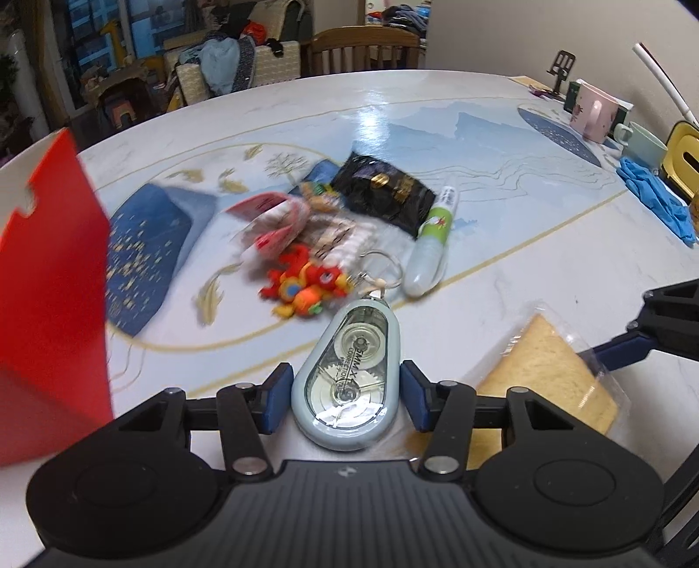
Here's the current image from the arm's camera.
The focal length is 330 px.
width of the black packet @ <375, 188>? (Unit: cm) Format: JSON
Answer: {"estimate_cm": 4.2}
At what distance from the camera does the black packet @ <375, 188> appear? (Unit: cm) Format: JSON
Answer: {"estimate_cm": 22.7}
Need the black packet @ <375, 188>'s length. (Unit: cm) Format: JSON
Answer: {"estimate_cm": 7.4}
